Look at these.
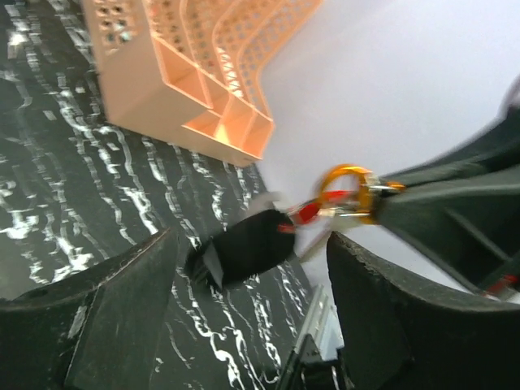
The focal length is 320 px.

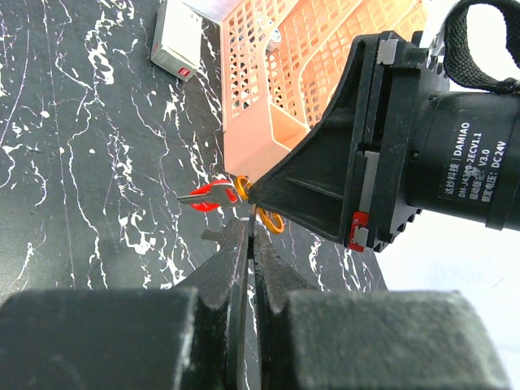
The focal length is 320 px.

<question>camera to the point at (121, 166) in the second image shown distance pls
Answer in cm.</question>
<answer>Roughly 32.0 cm</answer>
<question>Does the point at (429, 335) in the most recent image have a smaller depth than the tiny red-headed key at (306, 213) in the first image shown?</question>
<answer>Yes</answer>
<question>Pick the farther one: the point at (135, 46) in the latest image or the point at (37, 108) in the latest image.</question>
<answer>The point at (135, 46) in the latest image</answer>
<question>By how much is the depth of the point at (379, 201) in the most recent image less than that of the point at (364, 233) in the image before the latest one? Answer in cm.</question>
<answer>57.0 cm</answer>
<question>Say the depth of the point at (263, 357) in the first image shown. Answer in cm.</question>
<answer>Roughly 44.7 cm</answer>
